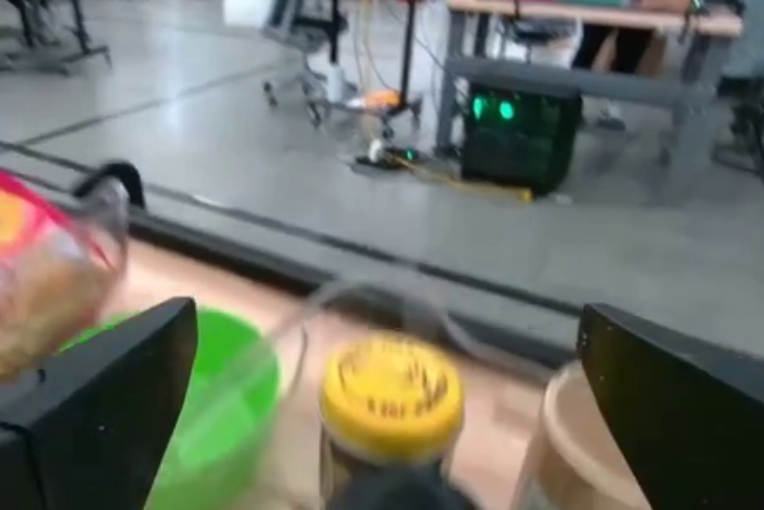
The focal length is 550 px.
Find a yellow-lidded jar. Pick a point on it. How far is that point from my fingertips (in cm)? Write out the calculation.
Where the fingertips would meet: at (394, 324), depth ≈ 10.9 cm
Yellow-lidded jar: at (392, 398), depth ≈ 17.5 cm
Ahead = object depth - fingertip depth = 17.5 - 10.9 = 6.6 cm
Right of the fingertips ≈ 0.6 cm
Down from the fingertips ≈ 3.5 cm
Straight-line distance = sqrt(ahead^2 + right^2 + down^2) = sqrt(6.6^2 + 0.6^2 + 3.5^2) = 7.5 cm
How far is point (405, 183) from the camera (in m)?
2.847
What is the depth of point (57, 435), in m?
0.064
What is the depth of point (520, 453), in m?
0.296
